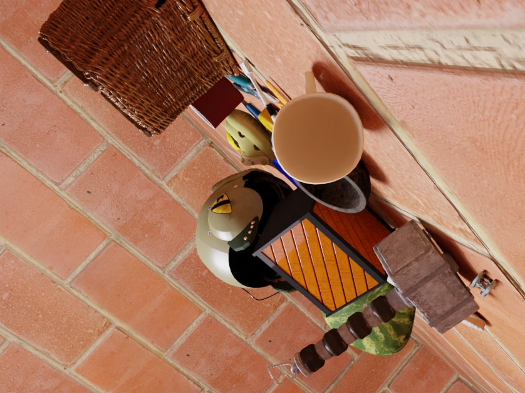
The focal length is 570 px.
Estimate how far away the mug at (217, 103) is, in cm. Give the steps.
Edge pixels: (232, 84), (200, 117)
Actual span: about 8.9 cm
Span in the image = sqrt((232 - 200)^2 + (117 - 84)^2) = 46 px
Distance from the camera = focal length * actual span / span in the image = 570 * 8.9 / 46 = 110.3 cm
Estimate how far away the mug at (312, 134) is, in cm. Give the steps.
Edge pixels: (281, 108), (354, 168)
Actual span: about 10.5 cm
Span in the image = sqrt((354 - 281)^2 + (168 - 108)^2) = 94 px
Distance from the camera = focal length * actual span / span in the image = 570 * 10.5 / 94 = 63.7 cm
